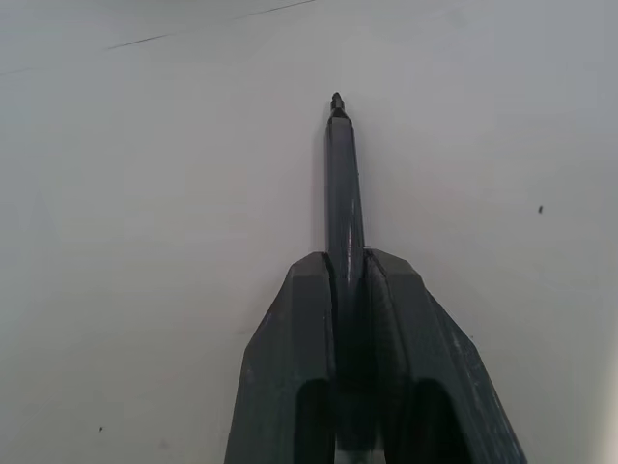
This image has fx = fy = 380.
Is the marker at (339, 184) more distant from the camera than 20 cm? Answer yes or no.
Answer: No.
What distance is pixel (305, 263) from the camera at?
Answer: 8.5 cm.
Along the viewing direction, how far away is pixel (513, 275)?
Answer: 9.3 cm.
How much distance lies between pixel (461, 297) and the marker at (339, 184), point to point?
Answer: 4.2 cm.
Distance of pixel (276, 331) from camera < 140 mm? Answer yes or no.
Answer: Yes.
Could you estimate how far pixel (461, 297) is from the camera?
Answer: 9.0 cm.
